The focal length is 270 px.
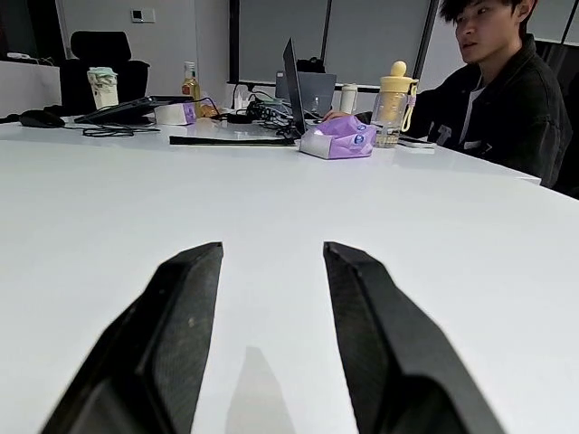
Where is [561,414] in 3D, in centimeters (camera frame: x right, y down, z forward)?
(10.9, 7.1, 10.4)

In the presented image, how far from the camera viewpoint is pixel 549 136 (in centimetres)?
60.5

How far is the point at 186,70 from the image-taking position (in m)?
1.039

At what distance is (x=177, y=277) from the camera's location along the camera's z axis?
70 millimetres

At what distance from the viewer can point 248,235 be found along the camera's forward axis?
0.717 ft

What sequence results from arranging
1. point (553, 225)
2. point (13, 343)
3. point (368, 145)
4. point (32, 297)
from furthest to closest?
point (368, 145) → point (553, 225) → point (32, 297) → point (13, 343)

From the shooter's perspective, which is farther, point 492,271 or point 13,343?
point 492,271

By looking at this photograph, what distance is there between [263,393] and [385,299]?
0.067 metres

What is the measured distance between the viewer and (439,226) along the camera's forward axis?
0.257m

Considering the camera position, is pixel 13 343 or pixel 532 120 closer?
pixel 13 343

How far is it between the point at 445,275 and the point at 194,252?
17.3 cm

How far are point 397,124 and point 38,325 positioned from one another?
2.404ft

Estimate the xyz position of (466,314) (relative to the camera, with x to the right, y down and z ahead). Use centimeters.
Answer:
(10.3, 4.6, 15.5)

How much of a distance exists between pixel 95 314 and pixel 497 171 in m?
0.636

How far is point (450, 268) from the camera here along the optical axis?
19.4cm

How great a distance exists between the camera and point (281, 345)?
4.88 inches

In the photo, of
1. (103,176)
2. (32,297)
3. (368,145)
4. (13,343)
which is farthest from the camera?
(368,145)

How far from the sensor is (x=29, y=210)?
23.4cm

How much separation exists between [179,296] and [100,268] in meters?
0.136

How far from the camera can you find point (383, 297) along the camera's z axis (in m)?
0.063

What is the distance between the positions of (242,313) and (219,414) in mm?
52

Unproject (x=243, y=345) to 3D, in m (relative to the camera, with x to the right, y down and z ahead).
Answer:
(-0.018, 0.051, 0.123)

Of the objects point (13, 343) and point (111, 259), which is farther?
point (111, 259)
